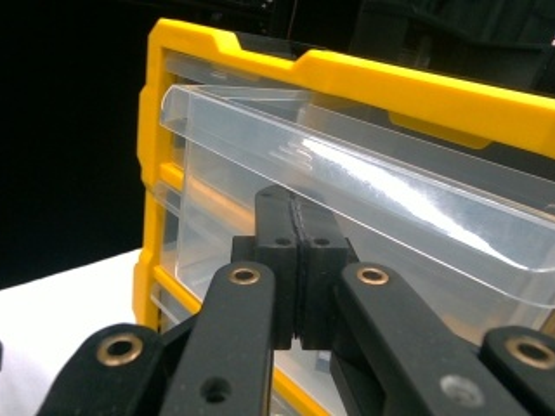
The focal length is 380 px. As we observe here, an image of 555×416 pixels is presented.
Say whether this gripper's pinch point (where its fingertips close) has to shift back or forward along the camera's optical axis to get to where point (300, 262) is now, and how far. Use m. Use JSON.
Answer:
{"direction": "back", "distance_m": 0.027}

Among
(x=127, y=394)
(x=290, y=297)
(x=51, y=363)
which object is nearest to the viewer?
(x=127, y=394)

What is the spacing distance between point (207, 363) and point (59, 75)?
998mm

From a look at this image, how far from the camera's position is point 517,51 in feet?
4.883

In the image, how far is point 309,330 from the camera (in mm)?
87

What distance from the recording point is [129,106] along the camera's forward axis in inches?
39.75

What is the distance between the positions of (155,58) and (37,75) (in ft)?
2.471

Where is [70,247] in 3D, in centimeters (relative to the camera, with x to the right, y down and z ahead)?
(-59.3, 11.2, 104.1)

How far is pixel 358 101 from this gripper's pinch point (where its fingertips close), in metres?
0.084

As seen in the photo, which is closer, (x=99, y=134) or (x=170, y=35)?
(x=170, y=35)

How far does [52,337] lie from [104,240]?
0.801 metres

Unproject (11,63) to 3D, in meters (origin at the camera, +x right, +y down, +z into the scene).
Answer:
(-0.571, -0.311, 0.770)

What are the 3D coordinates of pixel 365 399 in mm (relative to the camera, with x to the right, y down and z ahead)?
(16, 35, 70)

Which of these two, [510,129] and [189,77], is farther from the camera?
[189,77]

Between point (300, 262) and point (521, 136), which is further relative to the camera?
point (521, 136)

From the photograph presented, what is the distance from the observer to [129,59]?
95.9 cm

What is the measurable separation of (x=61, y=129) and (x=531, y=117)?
1006 millimetres

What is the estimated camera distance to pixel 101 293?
446 mm

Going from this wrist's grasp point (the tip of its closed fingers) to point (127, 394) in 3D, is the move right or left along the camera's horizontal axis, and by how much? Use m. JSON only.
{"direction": "left", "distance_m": 0.022}

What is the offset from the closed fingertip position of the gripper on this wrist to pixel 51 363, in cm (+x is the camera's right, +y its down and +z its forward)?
(-22.0, 14.3, 23.6)

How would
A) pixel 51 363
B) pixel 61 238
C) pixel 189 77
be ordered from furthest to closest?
pixel 61 238 > pixel 51 363 > pixel 189 77

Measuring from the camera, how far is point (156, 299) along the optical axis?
12.61 inches

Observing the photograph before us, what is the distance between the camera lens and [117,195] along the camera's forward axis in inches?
42.94

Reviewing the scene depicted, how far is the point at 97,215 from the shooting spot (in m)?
1.073

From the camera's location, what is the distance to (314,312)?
8.6 centimetres

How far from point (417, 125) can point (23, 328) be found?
420 mm

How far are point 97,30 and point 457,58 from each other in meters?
1.422
